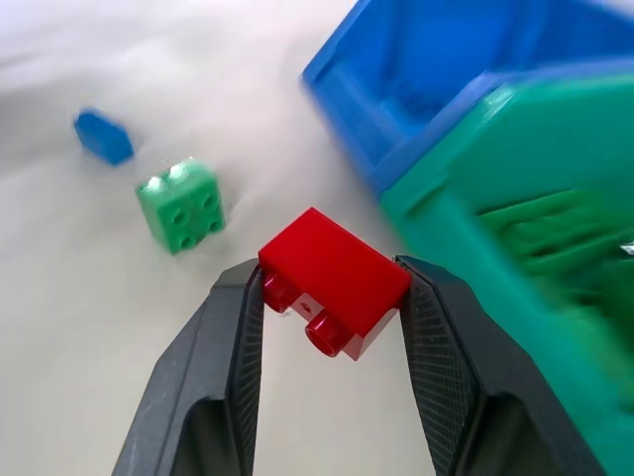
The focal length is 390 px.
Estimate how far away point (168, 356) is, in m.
0.065
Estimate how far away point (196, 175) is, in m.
0.177
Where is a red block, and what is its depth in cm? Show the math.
Pixel: (333, 282)
Edge pixels: (300, 315), (361, 240)
Size in the image = √((361 - 300)² + (315 - 240)²) = 97 px
Physical size ≈ 2.4 cm
Distance = focal length × physical size / size in the image = 390 × 2.4 / 97 = 9.6 cm
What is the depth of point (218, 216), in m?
0.193
